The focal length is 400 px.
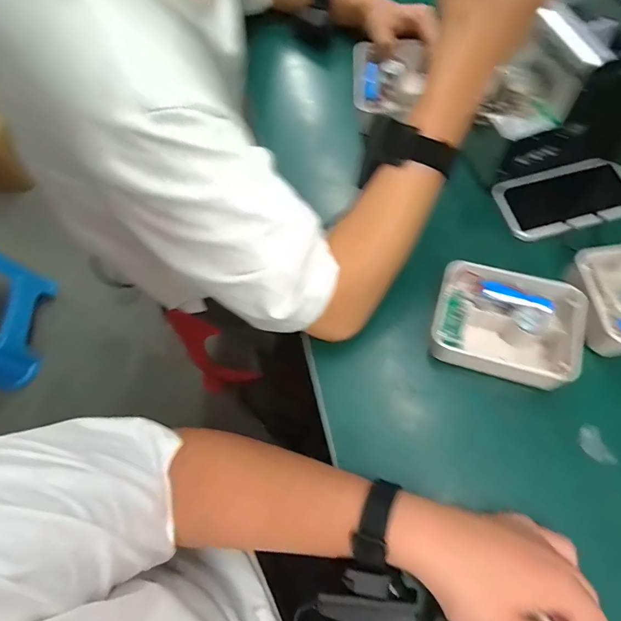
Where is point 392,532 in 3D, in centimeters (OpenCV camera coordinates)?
(5.8, 15.6, 27.6)

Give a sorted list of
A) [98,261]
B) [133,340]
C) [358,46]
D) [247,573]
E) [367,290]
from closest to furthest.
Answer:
[367,290]
[247,573]
[358,46]
[98,261]
[133,340]

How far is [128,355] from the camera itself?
4.503 ft

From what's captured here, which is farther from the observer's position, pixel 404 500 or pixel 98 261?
pixel 98 261

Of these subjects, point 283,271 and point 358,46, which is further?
point 358,46

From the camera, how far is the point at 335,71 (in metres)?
0.610

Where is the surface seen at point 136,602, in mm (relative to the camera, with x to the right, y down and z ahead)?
(-111, 188, 258)

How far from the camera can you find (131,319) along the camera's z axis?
1355 millimetres

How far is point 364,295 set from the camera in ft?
1.230

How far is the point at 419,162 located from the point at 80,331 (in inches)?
50.65

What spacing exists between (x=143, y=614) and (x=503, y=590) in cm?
23.6

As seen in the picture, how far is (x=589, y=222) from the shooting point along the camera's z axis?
0.432m

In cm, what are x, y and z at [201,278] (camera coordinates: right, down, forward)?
(-9.4, -2.7, 35.1)

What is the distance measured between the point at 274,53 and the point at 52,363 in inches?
45.68

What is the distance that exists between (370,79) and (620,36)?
0.270 metres

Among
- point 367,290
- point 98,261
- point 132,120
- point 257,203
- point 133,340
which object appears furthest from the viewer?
point 133,340

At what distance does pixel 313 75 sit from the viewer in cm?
60.8

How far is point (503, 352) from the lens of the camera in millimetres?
379

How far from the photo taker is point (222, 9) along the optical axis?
0.423m

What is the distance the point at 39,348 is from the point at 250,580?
116.8 centimetres

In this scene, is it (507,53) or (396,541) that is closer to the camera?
(396,541)

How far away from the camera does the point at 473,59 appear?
1.052 ft

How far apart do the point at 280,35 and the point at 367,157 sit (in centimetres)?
36.7
